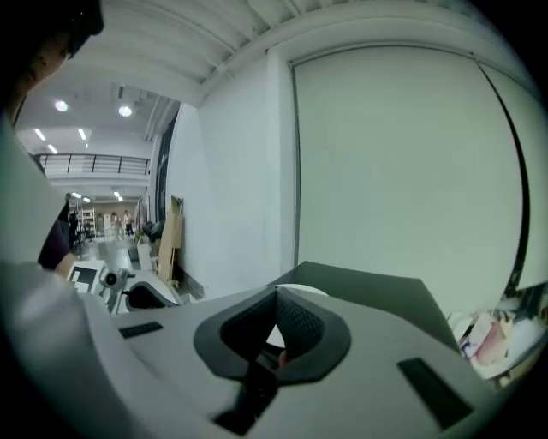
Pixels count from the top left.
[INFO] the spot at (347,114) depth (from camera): 607mm
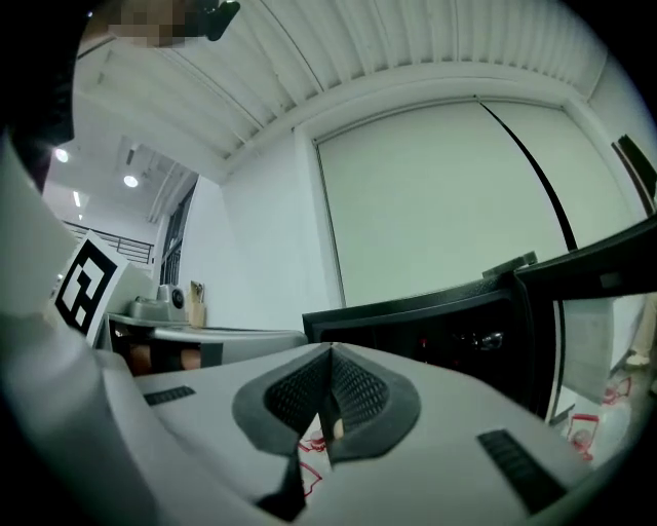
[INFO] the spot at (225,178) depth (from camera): 1639mm
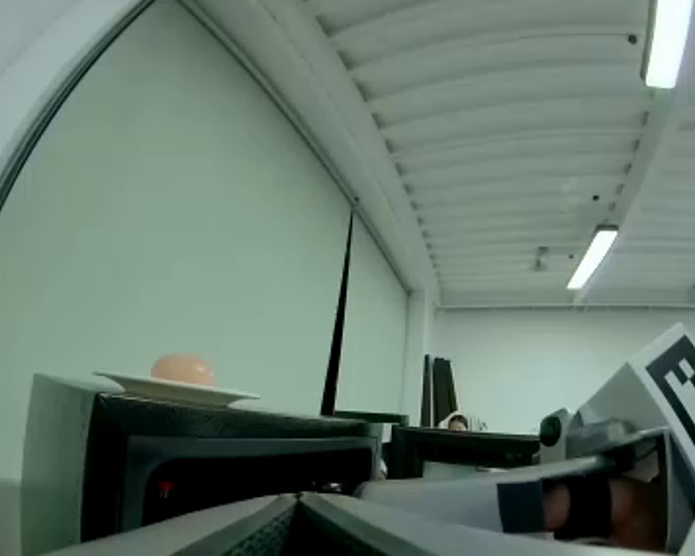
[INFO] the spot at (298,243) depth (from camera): 1648mm
